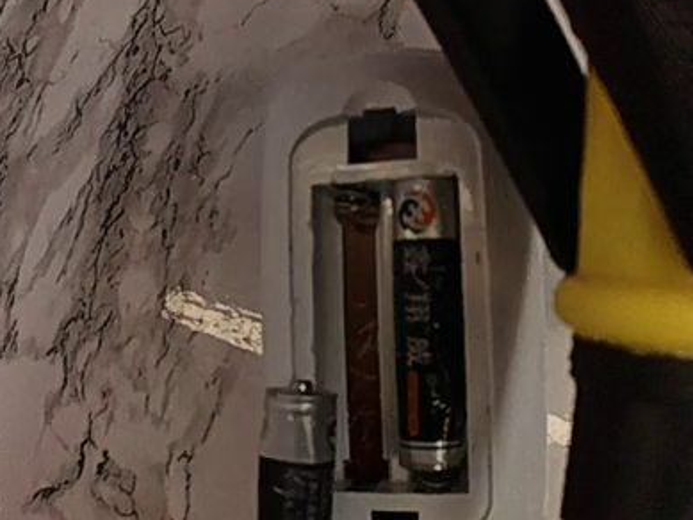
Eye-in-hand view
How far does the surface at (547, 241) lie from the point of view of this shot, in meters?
The depth is 0.054 meters.
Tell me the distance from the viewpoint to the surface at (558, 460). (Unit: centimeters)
Approximately 12.3 centimeters.
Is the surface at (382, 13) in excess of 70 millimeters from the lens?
Yes
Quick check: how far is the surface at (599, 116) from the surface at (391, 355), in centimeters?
It comes to 5.3 centimeters.
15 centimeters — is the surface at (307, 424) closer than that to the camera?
Yes
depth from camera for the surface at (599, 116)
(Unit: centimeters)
Its depth is about 4.2 centimeters.
